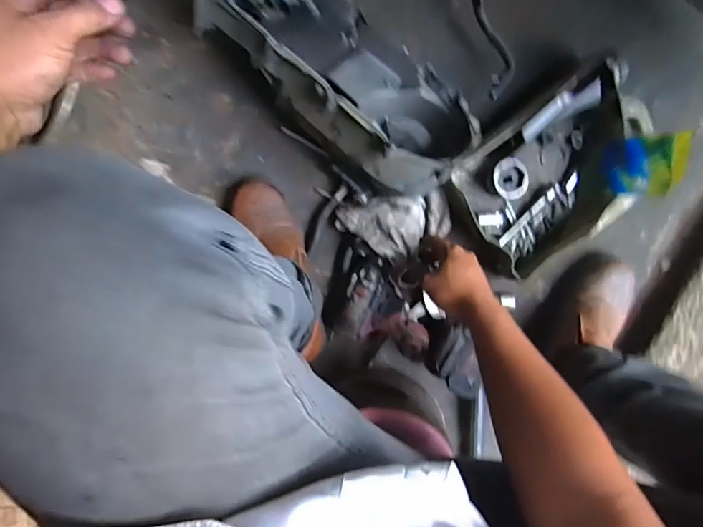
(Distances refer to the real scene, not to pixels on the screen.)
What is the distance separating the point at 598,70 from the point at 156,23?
635mm

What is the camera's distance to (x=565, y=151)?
675mm

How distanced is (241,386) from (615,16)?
795 mm

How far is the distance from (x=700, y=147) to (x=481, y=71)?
16.08 inches

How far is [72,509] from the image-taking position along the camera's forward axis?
191 millimetres

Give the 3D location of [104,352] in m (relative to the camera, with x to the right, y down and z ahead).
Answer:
(-0.090, 0.033, 0.163)

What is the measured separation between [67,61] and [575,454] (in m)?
0.485

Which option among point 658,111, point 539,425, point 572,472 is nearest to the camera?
point 572,472

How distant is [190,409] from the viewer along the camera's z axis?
19.5cm

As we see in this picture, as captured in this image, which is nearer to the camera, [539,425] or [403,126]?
[539,425]

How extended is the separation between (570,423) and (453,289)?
0.204 m

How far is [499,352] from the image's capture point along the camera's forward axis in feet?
1.365

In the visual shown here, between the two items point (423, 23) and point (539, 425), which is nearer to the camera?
point (539, 425)

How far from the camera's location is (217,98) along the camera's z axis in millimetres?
677

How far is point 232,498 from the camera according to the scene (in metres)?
0.229

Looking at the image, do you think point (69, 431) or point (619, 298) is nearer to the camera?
point (69, 431)

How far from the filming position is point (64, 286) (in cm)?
15.4

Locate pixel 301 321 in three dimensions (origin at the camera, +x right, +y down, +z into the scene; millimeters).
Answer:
(-57, 71, 510)

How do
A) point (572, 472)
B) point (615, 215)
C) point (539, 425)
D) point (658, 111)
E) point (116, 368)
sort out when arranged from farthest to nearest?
point (658, 111)
point (615, 215)
point (539, 425)
point (572, 472)
point (116, 368)

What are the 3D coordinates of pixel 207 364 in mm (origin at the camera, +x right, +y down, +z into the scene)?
(-64, 46, 197)

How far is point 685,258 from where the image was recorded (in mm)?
754

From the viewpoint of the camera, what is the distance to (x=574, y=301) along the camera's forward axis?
671 mm

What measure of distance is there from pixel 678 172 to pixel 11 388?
71.8cm
